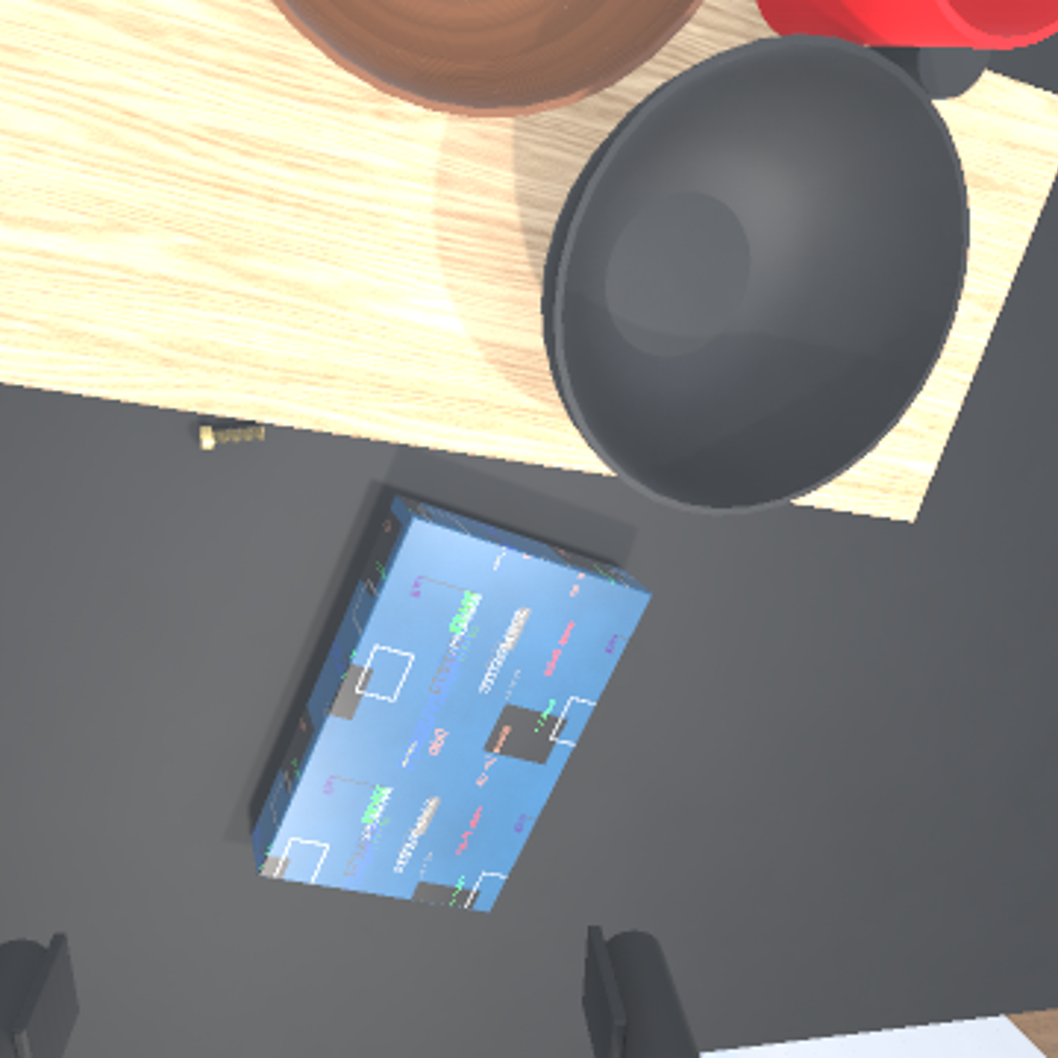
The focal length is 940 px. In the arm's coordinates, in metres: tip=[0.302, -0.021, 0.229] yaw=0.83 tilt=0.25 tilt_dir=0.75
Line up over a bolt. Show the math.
Bolt: pixel (227, 436)
Going straight down, the gripper lands at: (203, 449)
Offset right in the picture ≈ 0.010 m
Offset up in the picture ≈ 0.005 m
Picture right, in the arm's axes = (cos(yaw), sin(yaw)) = (cos(0.83), sin(0.83)) = (0.675, 0.738)
Picture up, in the arm's axes = (-sin(yaw), cos(yaw)) = (-0.738, 0.675)
Move = offset right · picture right + offset up · picture up = 0.010 · (0.675, 0.738) + 0.005 · (-0.738, 0.675) = (0.003, 0.011) m
Goal = tip + move = (0.302, -0.021) + (0.003, 0.011) = (0.305, -0.010) m
Distance to move = √(0.003² + 0.011²) = 0.011 m
Lined up before moving (within 0.02 m)? 0.011 < 0.02, so yes
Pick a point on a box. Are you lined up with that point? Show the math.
Box: pixel (445, 709)
Going straight down, the gripper lands at: (203, 449)
Offset right in the picture ≈ 0.096 m
Offset up in the picture ≈ -0.125 m
Picture right, in the arm's axes = (cos(yaw), sin(yaw)) = (cos(0.83), sin(0.83)) = (0.675, 0.738)
Picture up, in the arm's axes = (-sin(yaw), cos(yaw)) = (-0.738, 0.675)
Move = offset right · picture right + offset up · picture up = 0.096 · (0.675, 0.738) + (-0.125) · (-0.738, 0.675) = (0.157, -0.014) m
Goal = tip + move = (0.302, -0.021) + (0.157, -0.014) = (0.459, -0.035) m
Distance to move = √(0.157² + (-0.014)²) = 0.158 m
Lined up (within 0.02 m)? 0.158 ≥ 0.02, so no
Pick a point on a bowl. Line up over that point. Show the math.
Bowl: pixel (756, 274)
Going straight down, the gripper lands at: (203, 449)
Offset right in the picture ≈ 0.247 m
Offset up in the picture ≈ 0.058 m
Picture right, in the arm's axes = (cos(yaw), sin(yaw)) = (cos(0.83), sin(0.83)) = (0.675, 0.738)
Picture up, in the arm's axes = (-sin(yaw), cos(yaw)) = (-0.738, 0.675)
Move = offset right · picture right + offset up · picture up = 0.247 · (0.675, 0.738) + 0.058 · (-0.738, 0.675) = (0.124, 0.221) m
Goal = tip + move = (0.302, -0.021) + (0.124, 0.221) = (0.426, 0.200) m
Distance to move = √(0.124² + 0.221²) = 0.253 m
Lined up before moving (within 0.02 m)? 0.253 ≥ 0.02, so no
